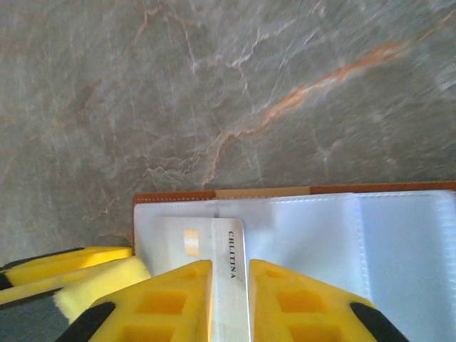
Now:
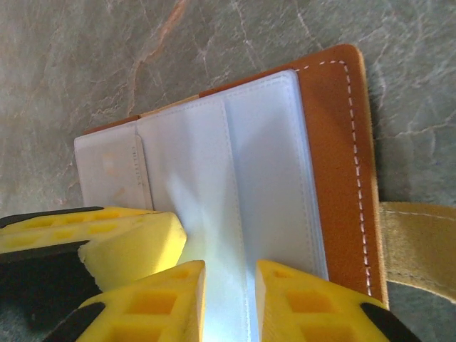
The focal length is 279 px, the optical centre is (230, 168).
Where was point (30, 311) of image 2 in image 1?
moved
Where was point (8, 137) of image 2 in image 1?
[17, 157]
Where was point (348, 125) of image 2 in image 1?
out of view
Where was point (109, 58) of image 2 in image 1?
[184, 117]
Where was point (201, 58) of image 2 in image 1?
[321, 158]
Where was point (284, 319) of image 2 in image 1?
on the gripper
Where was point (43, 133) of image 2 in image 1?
[71, 168]
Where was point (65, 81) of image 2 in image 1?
[114, 122]
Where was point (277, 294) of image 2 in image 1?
on the gripper
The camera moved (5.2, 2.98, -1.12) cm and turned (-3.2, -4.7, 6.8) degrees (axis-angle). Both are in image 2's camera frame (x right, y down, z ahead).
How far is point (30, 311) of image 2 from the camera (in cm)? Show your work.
Same point in image 1: it moved, so can't triangulate
Depth by eye ~ 7.7 cm
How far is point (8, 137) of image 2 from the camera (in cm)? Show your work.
Same point in image 1: (17, 157)
Lens distortion: small
With the camera's turn undone = (17, 157) rotated by (3.2, 4.7, -6.8) degrees = (50, 165)
Disparity in x = 50 - 8 = 42 px
Pixels from centre = 50 - 230 = -180 px
Depth = (focal length * move right - pixels from centre * move ahead) / disparity = (279 * 5.2 - (-180) * (-1.12)) / 42 = (1450.8 - 201.6) / 42 = 1249.2 / 42 = 29.7 cm
